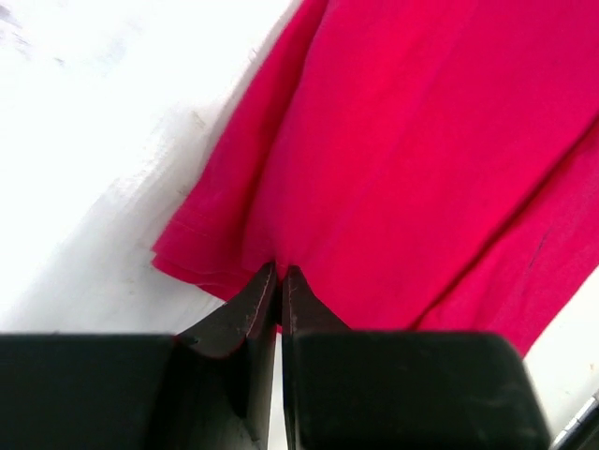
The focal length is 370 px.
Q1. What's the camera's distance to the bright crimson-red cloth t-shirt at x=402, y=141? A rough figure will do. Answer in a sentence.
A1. That's 17 centimetres.

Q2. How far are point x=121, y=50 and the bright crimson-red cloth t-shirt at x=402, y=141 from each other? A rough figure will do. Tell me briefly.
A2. approx 12 centimetres

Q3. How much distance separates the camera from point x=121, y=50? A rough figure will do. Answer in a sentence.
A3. It's roughly 13 centimetres from the lens.

